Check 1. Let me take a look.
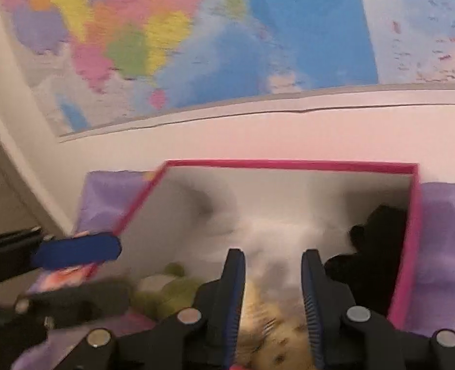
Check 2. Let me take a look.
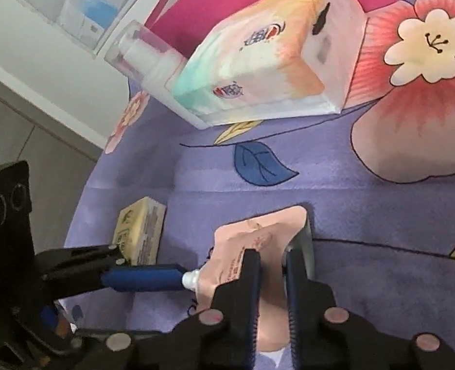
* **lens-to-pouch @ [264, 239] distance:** 5.3 in
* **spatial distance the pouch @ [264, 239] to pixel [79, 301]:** 12.9 in
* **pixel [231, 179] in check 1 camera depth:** 12.7 in
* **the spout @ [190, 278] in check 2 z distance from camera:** 6.7 in
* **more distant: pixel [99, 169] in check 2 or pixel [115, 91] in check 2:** Pixel [115, 91] in check 2
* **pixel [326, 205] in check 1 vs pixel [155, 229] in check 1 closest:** Pixel [326, 205] in check 1
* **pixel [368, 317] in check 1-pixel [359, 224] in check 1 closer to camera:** Pixel [368, 317] in check 1
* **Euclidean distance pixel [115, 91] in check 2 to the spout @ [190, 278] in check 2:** 37.9 in
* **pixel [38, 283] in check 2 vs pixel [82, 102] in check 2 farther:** Pixel [82, 102] in check 2
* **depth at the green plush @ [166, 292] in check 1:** 10.5 in
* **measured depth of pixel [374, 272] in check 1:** 7.1 in
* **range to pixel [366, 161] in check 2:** 5.1 in
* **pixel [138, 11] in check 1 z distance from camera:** 11.5 in
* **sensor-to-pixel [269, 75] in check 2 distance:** 5.8 in
